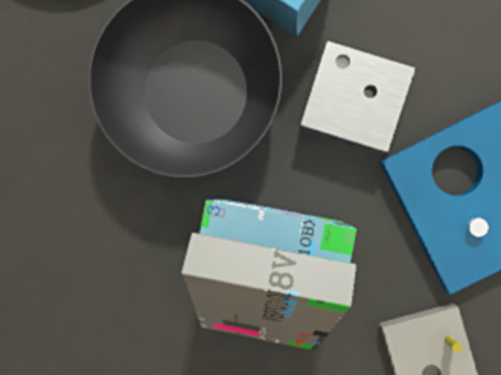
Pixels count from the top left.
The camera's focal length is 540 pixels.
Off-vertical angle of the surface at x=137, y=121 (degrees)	50
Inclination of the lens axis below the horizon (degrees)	86
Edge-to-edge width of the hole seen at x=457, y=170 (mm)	35
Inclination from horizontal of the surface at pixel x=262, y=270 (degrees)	25
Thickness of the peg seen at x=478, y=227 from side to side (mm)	12
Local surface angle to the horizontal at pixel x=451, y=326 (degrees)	0
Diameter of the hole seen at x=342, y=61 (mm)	10
